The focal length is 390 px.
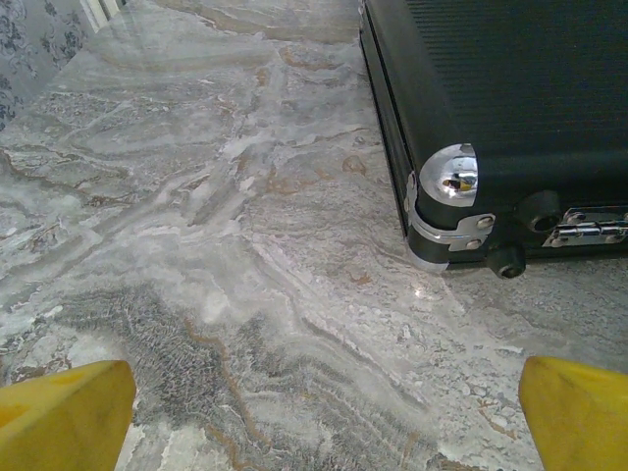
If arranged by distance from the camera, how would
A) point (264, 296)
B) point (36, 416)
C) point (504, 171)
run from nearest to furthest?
point (36, 416) < point (504, 171) < point (264, 296)

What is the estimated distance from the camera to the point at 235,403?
5.72 inches

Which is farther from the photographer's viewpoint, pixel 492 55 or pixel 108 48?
pixel 108 48

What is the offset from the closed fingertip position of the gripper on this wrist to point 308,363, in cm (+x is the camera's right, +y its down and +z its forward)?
(-0.5, 1.6, 6.0)

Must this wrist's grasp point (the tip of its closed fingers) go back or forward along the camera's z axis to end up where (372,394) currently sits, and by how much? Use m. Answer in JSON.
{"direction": "forward", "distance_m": 0.052}

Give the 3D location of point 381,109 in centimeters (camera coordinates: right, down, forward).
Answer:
(3.4, -6.8, 20.7)

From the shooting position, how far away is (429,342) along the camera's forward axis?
0.511 feet

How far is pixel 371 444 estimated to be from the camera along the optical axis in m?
0.135

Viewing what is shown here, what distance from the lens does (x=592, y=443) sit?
0.070 metres

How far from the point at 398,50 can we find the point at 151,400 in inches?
7.04

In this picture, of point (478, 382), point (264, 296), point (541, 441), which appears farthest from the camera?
point (264, 296)

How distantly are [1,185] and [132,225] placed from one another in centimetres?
9.6

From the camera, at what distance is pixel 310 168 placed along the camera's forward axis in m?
0.220

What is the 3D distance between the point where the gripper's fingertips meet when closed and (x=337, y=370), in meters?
0.061

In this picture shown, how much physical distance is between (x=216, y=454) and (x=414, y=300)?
0.098 metres

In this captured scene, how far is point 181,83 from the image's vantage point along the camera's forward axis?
28.1 centimetres

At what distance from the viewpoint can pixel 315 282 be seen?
17.6 centimetres

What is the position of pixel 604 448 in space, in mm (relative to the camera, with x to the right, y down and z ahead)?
(50, 37, 67)

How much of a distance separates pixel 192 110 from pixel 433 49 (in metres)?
0.165

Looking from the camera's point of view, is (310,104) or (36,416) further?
(310,104)

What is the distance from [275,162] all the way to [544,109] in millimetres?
138

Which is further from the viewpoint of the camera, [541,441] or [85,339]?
[85,339]

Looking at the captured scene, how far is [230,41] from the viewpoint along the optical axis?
315 millimetres

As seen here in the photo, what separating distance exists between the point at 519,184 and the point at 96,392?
0.132 metres

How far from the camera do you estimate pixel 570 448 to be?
0.248 feet

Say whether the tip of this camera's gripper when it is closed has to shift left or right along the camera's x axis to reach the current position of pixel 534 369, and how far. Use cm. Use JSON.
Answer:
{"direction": "right", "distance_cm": 4.8}

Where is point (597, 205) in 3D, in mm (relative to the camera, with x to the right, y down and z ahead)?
(97, -11, 133)
